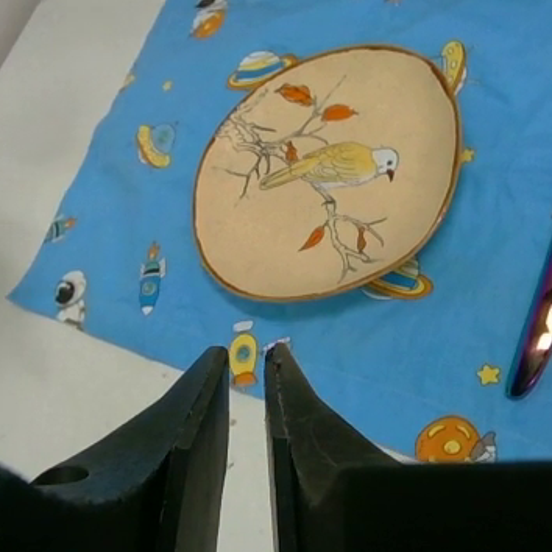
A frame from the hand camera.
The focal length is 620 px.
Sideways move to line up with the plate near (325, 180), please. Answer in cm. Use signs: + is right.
4.5

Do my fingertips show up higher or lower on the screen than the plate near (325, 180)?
lower

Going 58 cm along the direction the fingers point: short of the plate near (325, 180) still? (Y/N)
N

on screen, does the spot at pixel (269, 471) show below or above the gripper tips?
below

